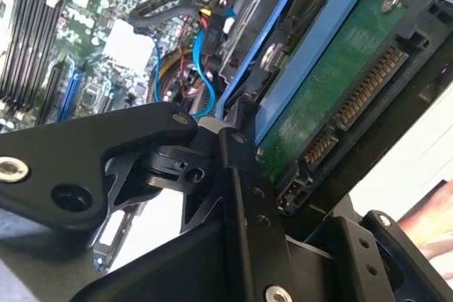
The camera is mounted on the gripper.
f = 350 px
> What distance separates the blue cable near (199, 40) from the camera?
27.2 centimeters from the camera.
